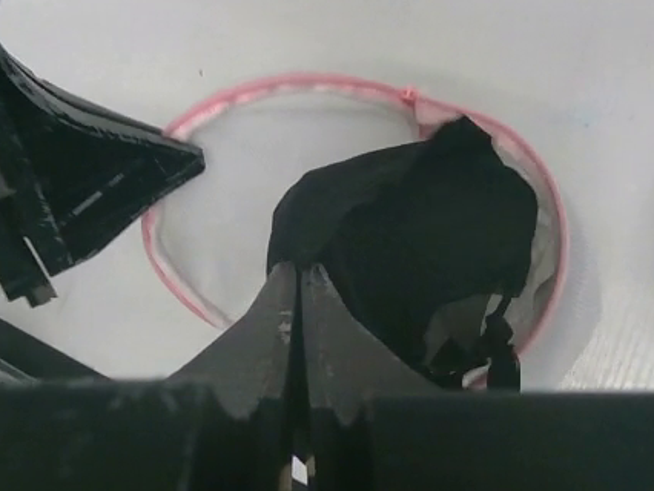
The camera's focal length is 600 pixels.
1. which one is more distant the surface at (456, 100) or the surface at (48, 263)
surface at (456, 100)
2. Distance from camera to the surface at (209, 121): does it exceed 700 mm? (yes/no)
no
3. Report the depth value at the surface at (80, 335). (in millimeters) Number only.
505
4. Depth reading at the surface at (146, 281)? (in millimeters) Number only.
495
